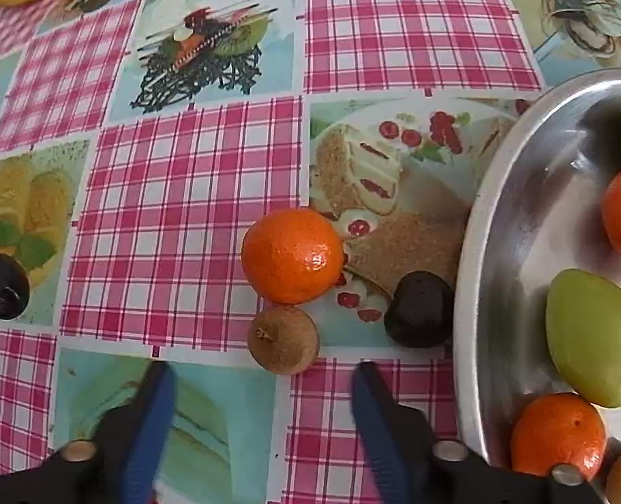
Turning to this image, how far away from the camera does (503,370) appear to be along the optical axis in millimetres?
141

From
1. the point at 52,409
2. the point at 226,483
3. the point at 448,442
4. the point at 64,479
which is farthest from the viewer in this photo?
the point at 52,409

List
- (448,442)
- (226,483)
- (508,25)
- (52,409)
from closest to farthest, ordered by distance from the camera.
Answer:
(448,442)
(226,483)
(52,409)
(508,25)

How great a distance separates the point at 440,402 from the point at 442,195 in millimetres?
85

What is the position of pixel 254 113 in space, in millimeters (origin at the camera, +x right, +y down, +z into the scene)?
(-27, -70, 203)

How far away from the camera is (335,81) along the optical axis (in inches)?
7.88

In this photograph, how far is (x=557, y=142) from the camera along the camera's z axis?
0.493 feet

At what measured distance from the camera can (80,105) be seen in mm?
235

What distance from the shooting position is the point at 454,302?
5.55 inches

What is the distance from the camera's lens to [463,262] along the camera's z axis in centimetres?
13.0

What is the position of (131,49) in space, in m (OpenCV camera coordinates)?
(-0.118, -0.140, 0.242)

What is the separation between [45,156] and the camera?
227 mm

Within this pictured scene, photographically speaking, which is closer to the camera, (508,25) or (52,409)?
(52,409)

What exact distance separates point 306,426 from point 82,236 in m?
0.152

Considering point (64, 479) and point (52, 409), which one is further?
point (52, 409)

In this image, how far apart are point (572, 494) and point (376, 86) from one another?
18.7cm

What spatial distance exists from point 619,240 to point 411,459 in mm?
129

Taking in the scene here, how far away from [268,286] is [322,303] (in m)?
0.029

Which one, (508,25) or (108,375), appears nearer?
(108,375)

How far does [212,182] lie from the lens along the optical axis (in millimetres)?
195

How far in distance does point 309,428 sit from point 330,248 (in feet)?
0.232

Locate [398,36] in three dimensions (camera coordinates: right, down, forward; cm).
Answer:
(5.1, -11.7, 20.5)

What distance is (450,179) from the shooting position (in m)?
0.175
